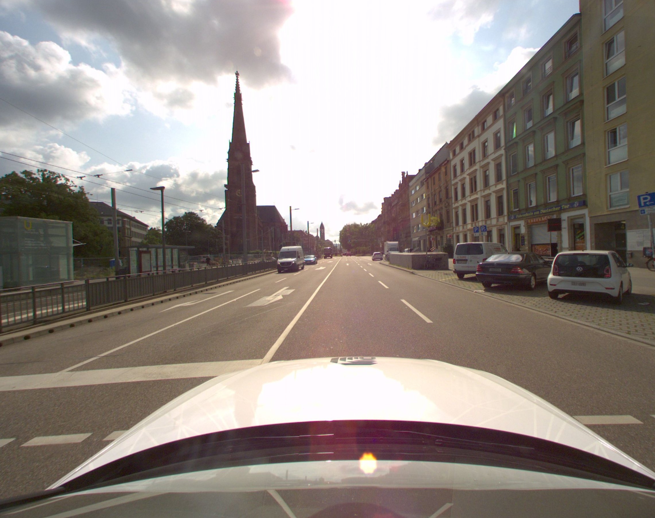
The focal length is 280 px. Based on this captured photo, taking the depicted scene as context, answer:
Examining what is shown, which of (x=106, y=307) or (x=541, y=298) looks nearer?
(x=541, y=298)

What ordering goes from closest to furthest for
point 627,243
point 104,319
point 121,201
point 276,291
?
1. point 104,319
2. point 276,291
3. point 627,243
4. point 121,201

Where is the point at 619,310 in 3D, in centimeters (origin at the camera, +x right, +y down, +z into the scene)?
(707, 124, 618)

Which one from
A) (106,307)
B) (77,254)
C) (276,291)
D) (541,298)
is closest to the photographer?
(541,298)

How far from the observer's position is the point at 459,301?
8.27 m

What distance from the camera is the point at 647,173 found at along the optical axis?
13558mm

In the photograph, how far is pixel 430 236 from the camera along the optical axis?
51.4 m

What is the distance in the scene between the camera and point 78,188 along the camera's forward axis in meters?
65.9

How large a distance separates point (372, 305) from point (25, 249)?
2234cm

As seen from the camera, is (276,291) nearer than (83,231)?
Yes

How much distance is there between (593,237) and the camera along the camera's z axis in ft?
57.4

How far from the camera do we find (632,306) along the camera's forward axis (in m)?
6.60

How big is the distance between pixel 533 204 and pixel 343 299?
2299 cm

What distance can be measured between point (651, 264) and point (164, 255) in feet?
122

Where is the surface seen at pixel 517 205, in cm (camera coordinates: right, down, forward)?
(1830, -505, 2501)

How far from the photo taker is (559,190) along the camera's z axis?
19.8 metres

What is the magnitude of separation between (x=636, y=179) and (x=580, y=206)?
13.3 feet

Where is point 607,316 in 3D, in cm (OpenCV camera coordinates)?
(629, 127, 576)

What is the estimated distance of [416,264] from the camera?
2302 cm

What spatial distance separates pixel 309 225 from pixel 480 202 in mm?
38801

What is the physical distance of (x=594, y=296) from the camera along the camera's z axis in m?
7.50

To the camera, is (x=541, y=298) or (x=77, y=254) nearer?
(x=541, y=298)

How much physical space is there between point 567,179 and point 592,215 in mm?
4004
